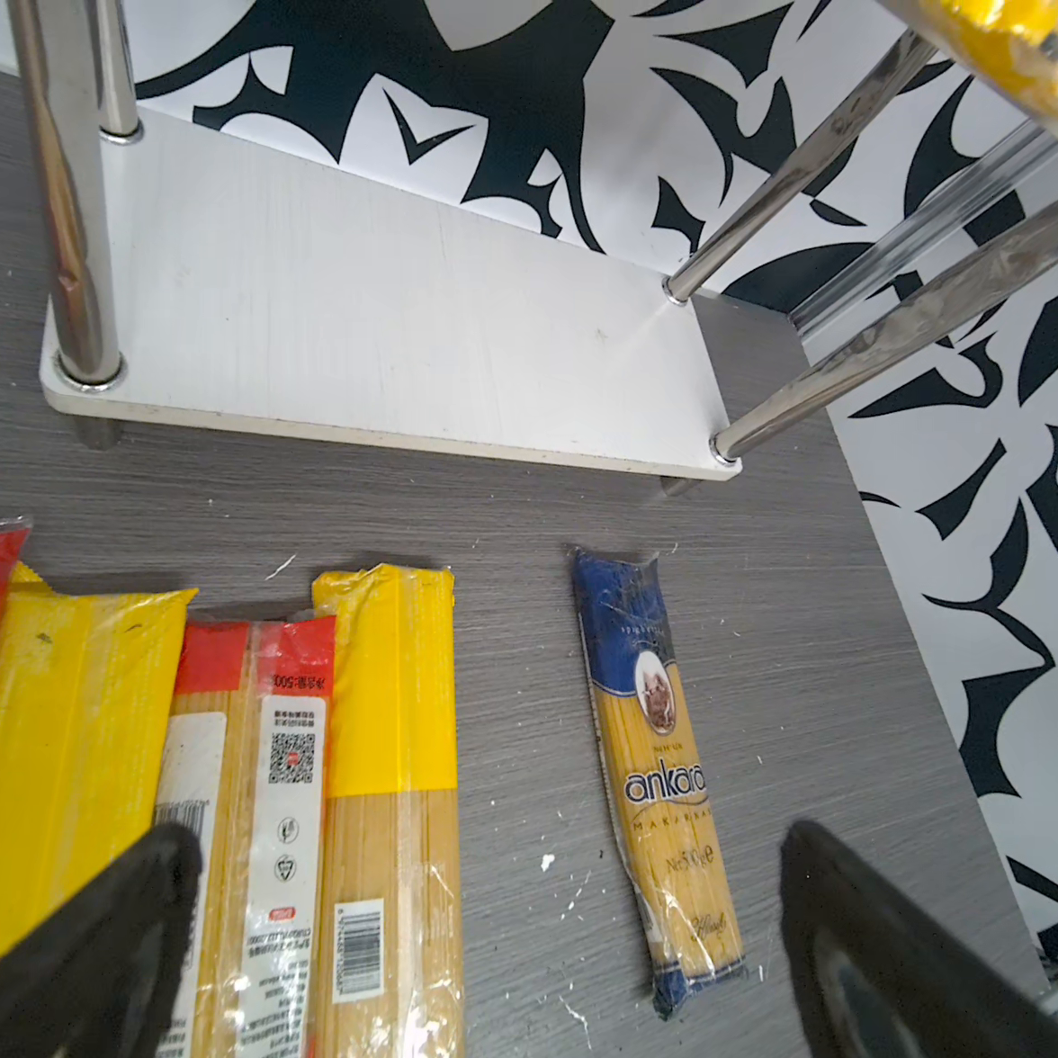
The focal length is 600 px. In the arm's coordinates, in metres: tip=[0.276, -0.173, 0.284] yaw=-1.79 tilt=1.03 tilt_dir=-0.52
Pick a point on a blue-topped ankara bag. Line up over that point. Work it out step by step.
Blue-topped ankara bag: pixel (659, 775)
Spot straight below the gripper: (244, 869)
Gap right in the image ≈ 0.260 m
Gap up in the image ≈ 0.052 m
Image right, in the arm's axes = (cos(yaw), sin(yaw)) = (cos(-1.79), sin(-1.79)) = (-0.217, -0.976)
Image up, in the arm's axes = (-sin(yaw), cos(yaw)) = (0.976, -0.217)
Move = gap right × image right + gap up × image up = 0.260 × (-0.217, -0.976) + 0.052 × (0.976, -0.217) = (-0.006, -0.265) m
New position = tip + move = (0.276, -0.173) + (-0.006, -0.265) = (0.270, -0.438) m
Distance to move = √((-0.006)² + (-0.265)²) = 0.265 m
Already lined up (within 0.02 m)? 0.265 ≥ 0.02, so no
